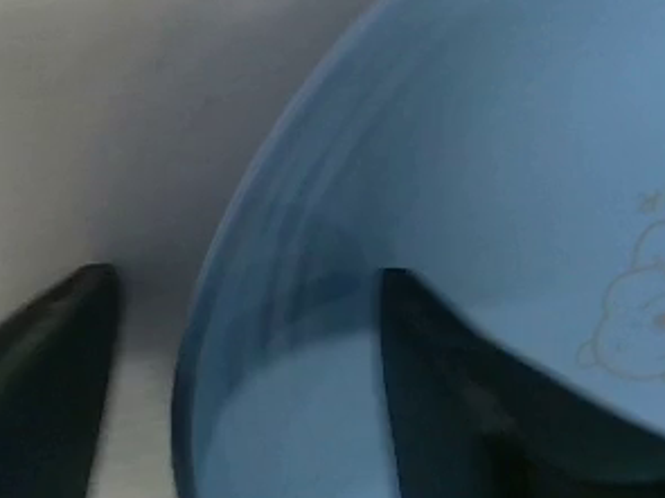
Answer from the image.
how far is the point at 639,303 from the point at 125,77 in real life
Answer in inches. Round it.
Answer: 4in
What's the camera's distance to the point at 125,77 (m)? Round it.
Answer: 0.12m
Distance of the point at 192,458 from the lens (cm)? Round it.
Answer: 14cm
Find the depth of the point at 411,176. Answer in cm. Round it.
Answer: 14cm
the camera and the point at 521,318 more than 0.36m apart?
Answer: No
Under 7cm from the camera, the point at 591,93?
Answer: No
